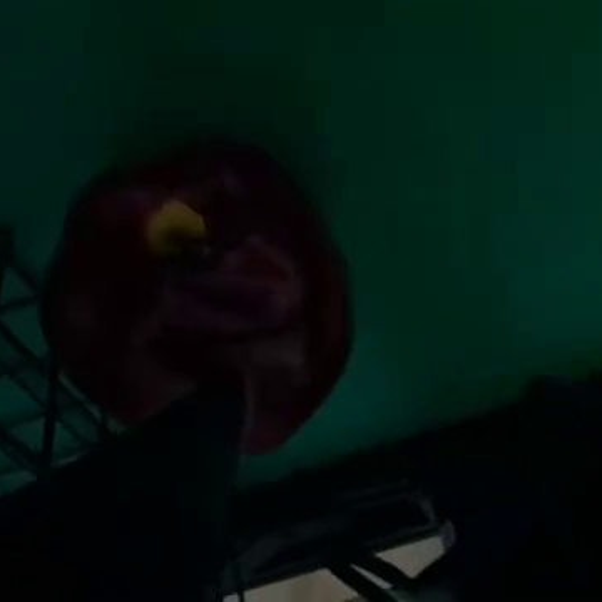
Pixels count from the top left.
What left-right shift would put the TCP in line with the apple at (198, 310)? From here, 4 centimetres left.
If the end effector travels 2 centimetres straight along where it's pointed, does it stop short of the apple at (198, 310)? no
